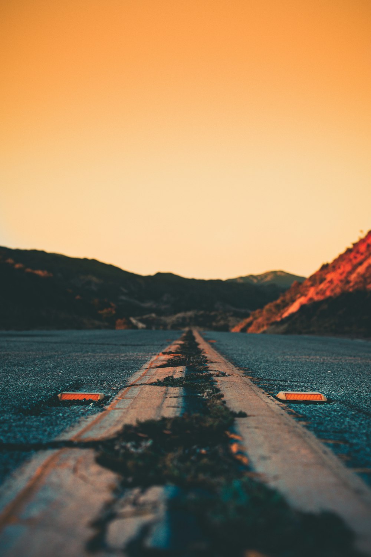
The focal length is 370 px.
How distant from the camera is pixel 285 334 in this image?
34.7 meters

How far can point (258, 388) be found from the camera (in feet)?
16.8

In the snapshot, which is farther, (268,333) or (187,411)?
(268,333)

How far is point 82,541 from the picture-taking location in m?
1.52

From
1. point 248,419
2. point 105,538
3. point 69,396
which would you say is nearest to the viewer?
point 105,538

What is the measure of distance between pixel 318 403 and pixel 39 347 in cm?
963

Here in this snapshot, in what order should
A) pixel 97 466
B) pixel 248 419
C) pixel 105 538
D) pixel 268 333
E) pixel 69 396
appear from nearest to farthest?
pixel 105 538, pixel 97 466, pixel 248 419, pixel 69 396, pixel 268 333

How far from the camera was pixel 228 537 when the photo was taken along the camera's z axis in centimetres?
152

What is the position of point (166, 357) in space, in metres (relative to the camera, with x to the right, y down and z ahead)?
(-0.46, 1.94, 9.18)

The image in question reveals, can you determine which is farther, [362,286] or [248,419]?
[362,286]

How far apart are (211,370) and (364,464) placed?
455 centimetres

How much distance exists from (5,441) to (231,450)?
167 cm

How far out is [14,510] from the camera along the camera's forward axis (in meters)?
1.76

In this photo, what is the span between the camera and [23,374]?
6.29m

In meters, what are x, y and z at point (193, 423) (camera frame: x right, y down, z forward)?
(0.06, 1.19, 3.08)

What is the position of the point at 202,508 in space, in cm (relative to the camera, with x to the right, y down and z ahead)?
(8, 109, 177)

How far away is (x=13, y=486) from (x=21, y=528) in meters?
0.47

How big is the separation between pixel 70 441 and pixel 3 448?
1.48 ft

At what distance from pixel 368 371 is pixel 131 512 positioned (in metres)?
7.18

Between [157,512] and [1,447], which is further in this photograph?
[1,447]

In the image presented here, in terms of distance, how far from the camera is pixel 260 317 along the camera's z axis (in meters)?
51.7

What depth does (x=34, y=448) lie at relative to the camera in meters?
2.64

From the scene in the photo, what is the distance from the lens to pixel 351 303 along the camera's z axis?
32.2 metres
